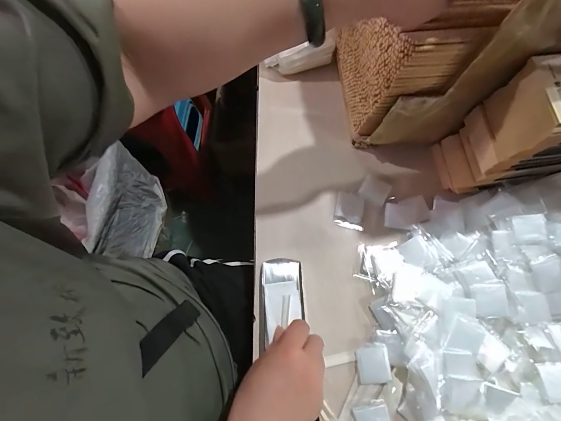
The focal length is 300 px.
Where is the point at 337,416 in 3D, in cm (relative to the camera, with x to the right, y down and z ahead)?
(6.8, 24.6, 35.5)

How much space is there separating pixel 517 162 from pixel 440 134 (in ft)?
0.364

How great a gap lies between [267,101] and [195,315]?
14.10 inches

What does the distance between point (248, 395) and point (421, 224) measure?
31.4cm

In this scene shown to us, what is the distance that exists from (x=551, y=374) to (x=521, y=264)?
0.126 meters

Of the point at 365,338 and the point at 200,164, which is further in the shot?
the point at 200,164

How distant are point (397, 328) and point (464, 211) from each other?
7.64 inches

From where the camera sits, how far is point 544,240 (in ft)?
1.251

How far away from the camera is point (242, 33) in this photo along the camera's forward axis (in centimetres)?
25.0

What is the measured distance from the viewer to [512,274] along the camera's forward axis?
379mm

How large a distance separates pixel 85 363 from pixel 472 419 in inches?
15.66

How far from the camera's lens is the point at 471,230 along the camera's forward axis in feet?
1.355

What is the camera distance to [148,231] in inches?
33.83

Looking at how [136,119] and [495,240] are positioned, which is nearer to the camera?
[136,119]

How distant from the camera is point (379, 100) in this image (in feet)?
1.211

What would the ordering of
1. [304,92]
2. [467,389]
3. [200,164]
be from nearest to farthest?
[467,389]
[304,92]
[200,164]

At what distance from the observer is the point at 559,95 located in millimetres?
284

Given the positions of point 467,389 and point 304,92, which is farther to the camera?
point 304,92

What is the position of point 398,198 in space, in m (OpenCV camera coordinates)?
(0.178, -0.018, 0.449)

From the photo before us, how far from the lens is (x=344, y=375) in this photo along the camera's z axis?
0.370 metres

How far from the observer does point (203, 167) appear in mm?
957

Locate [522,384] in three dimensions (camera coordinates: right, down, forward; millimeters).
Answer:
(278, 200, 343)

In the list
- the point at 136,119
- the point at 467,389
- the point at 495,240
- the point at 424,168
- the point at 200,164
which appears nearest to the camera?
the point at 136,119
